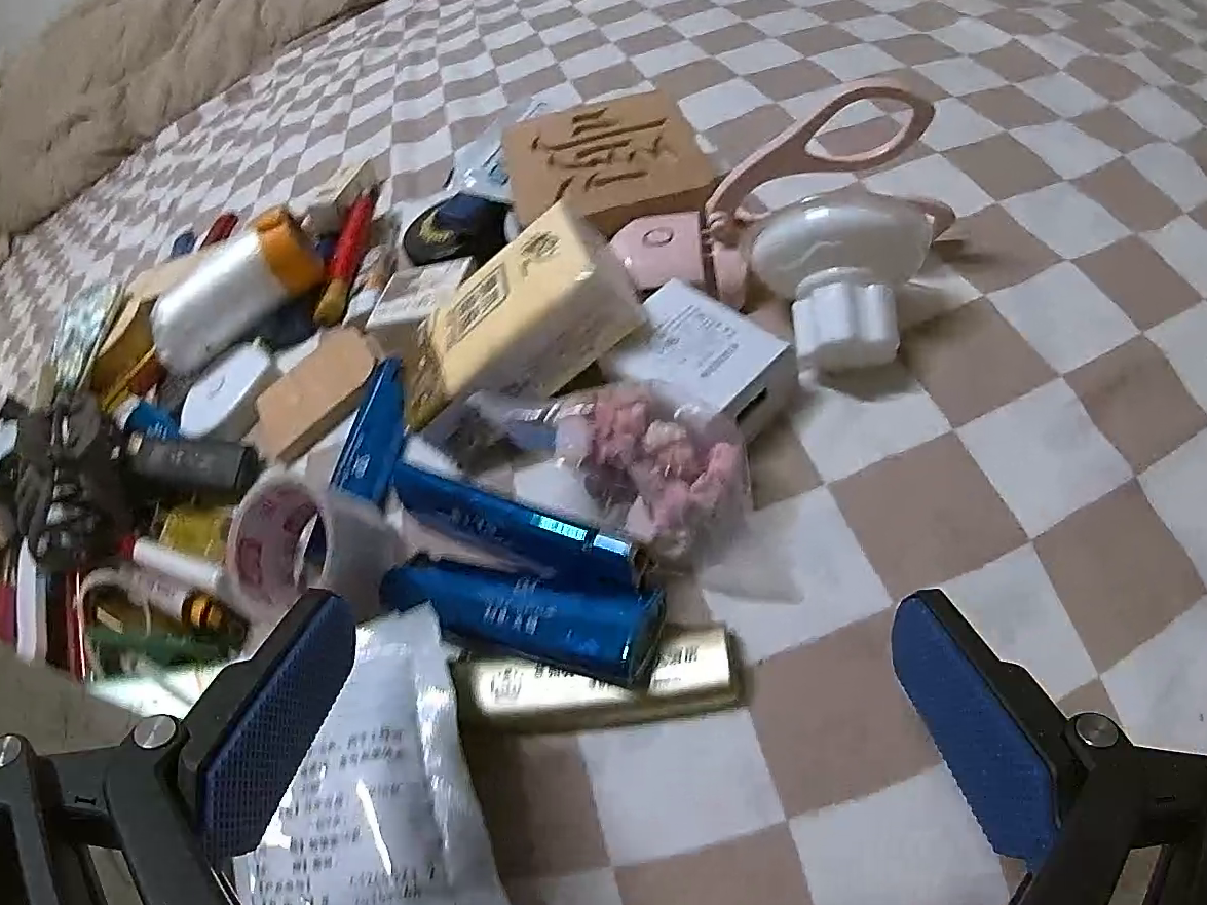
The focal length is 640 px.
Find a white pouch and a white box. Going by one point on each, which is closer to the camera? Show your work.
White pouch: at (373, 891), depth ≈ 9.3 cm
White box: at (710, 352), depth ≈ 16.6 cm
Comparison: 9.3 < 16.6
Closer: white pouch
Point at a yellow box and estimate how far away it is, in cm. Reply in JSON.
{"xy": [556, 297], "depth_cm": 16.1}
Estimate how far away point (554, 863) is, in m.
0.116
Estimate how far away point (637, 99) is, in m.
0.242
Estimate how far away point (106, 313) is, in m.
0.287
